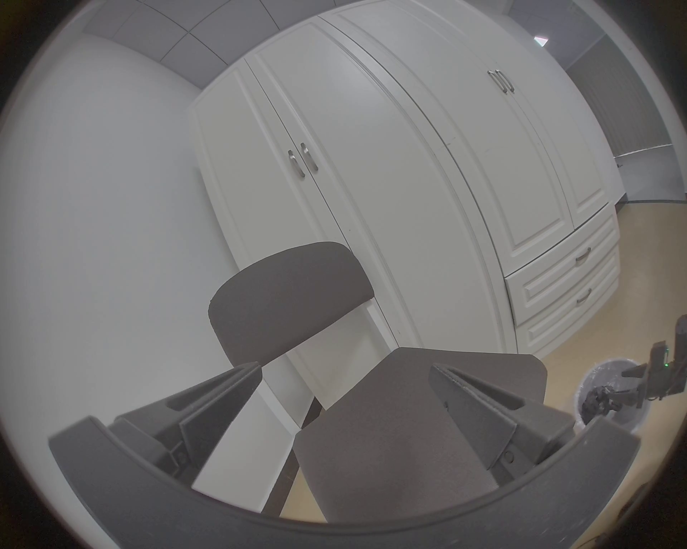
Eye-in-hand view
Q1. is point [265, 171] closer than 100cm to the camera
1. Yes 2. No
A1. 1. Yes

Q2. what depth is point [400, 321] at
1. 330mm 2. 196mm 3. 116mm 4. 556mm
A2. 4. 556mm

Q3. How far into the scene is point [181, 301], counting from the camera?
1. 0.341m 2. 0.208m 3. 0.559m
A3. 3. 0.559m

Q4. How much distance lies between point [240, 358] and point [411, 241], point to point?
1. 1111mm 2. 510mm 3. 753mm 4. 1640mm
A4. 2. 510mm

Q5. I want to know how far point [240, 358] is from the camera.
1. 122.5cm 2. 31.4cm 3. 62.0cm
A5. 2. 31.4cm

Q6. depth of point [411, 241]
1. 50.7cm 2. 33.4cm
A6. 1. 50.7cm

